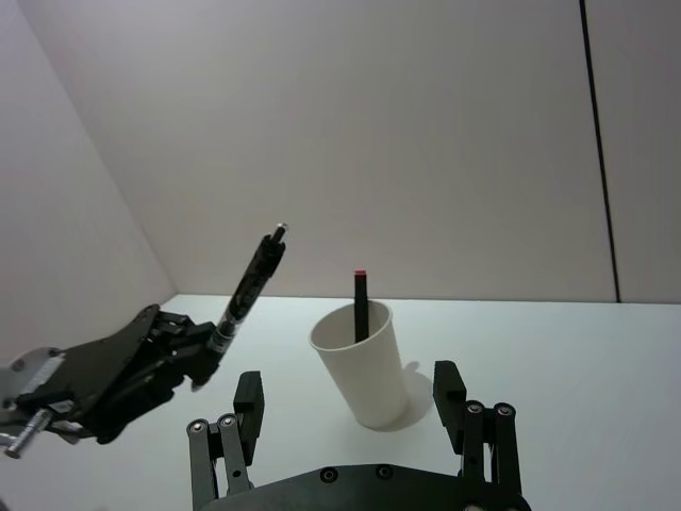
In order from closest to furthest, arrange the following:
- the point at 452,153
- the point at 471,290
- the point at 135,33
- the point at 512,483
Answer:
the point at 512,483 → the point at 452,153 → the point at 471,290 → the point at 135,33

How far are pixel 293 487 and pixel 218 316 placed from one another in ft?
2.575

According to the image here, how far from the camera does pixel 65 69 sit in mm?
846

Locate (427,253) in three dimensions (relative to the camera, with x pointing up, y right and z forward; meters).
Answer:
(0.003, 0.129, 0.611)

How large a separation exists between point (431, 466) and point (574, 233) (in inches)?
11.97

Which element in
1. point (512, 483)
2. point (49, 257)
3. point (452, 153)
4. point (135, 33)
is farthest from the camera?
point (49, 257)

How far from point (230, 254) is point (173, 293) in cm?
30.0

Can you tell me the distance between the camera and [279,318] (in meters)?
0.764

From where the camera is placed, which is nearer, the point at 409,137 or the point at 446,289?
the point at 409,137

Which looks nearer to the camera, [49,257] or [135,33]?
[135,33]

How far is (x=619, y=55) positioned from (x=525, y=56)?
8.2 centimetres

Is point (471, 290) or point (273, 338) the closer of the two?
point (471, 290)

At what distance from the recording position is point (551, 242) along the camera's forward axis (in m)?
0.501

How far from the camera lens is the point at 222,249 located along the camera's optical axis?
0.870m

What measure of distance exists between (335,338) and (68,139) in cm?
77.0

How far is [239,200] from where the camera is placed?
0.767m

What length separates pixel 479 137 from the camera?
0.486 metres

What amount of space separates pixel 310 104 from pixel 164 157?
1.244 ft

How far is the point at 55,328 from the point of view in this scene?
85.3 cm

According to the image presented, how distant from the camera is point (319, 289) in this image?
0.777m

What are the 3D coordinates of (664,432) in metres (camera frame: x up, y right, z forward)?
(-0.145, 0.267, 0.341)

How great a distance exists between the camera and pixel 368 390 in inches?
16.51

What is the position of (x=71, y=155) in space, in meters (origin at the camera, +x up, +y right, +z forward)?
(0.211, -0.563, 0.876)
